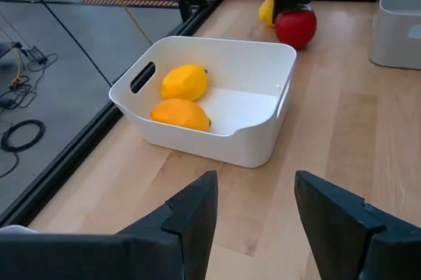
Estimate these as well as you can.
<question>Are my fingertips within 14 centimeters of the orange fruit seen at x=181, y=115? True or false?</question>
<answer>false</answer>
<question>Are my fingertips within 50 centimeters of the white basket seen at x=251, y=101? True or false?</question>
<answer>true</answer>
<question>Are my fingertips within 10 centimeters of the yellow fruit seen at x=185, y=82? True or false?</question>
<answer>false</answer>
